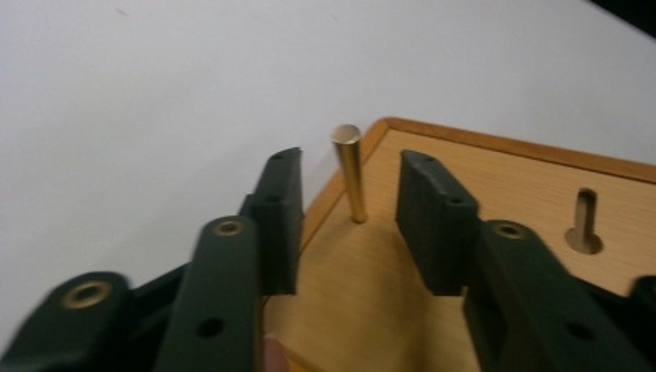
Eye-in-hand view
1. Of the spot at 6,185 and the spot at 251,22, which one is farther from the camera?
The spot at 251,22, by depth.
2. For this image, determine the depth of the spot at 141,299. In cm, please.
The spot at 141,299 sits about 6.6 cm away.
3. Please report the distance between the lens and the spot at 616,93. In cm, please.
About 26.7 cm from the camera.
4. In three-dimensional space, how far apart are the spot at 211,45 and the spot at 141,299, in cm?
Around 15.3 cm, point to point.
